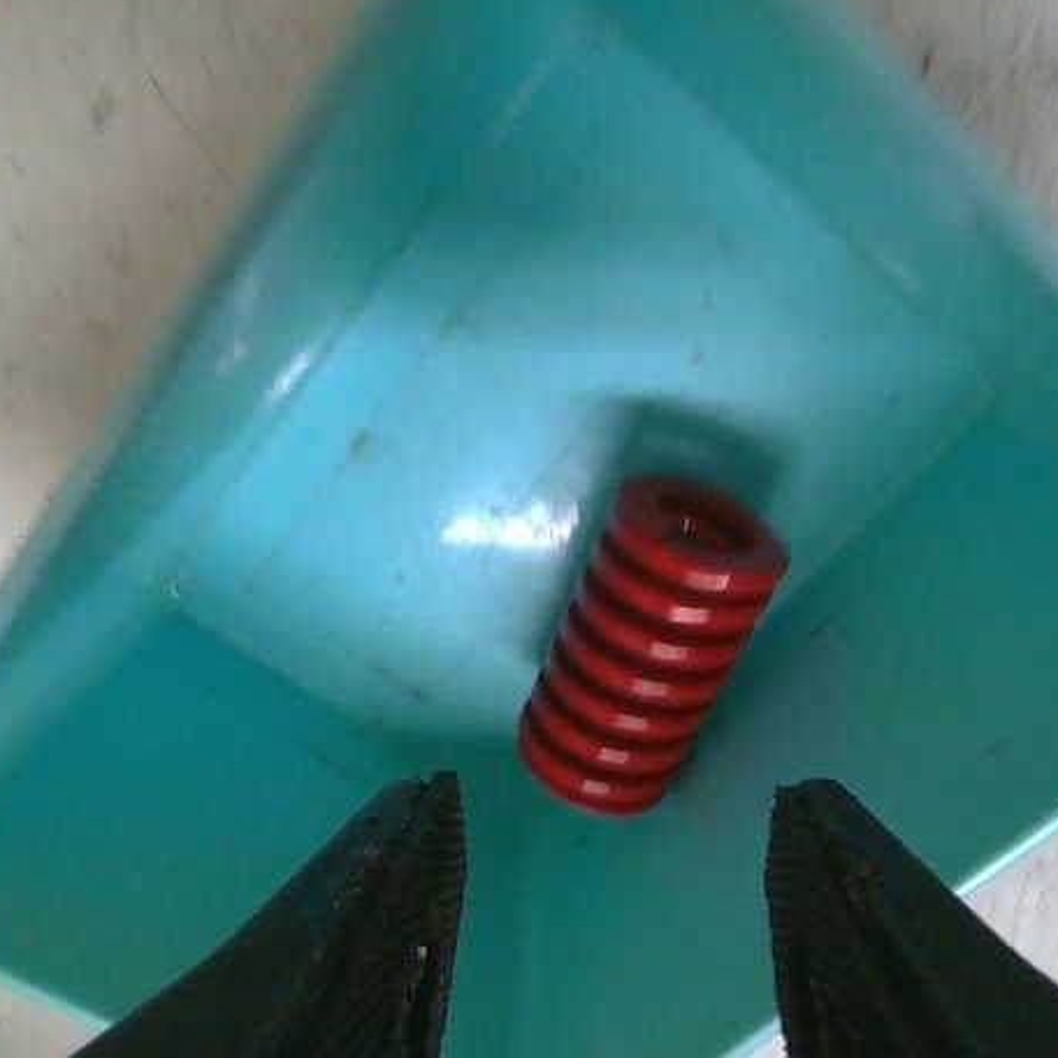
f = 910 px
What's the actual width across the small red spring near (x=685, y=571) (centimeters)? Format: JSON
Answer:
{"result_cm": 2.7}
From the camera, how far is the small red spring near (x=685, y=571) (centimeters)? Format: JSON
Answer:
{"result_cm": 13.4}
